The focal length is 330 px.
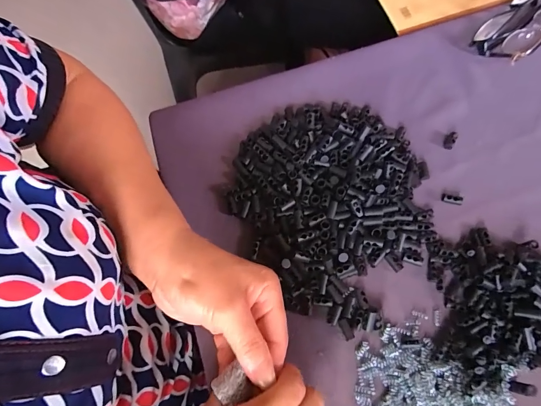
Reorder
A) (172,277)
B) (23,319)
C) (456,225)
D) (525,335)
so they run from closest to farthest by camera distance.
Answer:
(23,319)
(172,277)
(525,335)
(456,225)

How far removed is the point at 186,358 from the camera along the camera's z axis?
32.9 cm

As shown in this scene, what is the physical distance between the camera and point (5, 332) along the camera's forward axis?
0.573ft

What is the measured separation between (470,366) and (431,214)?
0.436 ft

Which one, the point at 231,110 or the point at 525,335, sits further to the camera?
the point at 231,110

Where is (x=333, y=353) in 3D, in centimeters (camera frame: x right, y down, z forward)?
(5.6, 13.1, 28.5)

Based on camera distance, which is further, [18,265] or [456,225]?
[456,225]

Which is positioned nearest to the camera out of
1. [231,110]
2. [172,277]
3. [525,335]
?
[172,277]

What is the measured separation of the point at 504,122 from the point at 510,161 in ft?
0.152

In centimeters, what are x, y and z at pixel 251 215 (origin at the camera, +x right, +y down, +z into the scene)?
(-1.8, 1.3, 32.7)

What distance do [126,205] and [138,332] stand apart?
0.110m

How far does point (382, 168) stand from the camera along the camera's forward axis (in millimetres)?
327

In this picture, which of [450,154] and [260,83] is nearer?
[450,154]

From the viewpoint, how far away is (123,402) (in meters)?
0.248

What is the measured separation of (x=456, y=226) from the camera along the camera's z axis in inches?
12.43

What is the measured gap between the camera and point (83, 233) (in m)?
0.217

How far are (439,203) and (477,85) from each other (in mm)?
161

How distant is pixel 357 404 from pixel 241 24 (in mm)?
630

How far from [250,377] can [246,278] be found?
63 mm

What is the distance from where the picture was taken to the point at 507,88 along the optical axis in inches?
14.28

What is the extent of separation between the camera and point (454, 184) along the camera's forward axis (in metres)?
0.329

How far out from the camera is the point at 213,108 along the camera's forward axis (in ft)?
1.237

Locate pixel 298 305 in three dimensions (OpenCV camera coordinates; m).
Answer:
(0.025, 0.092, 0.293)
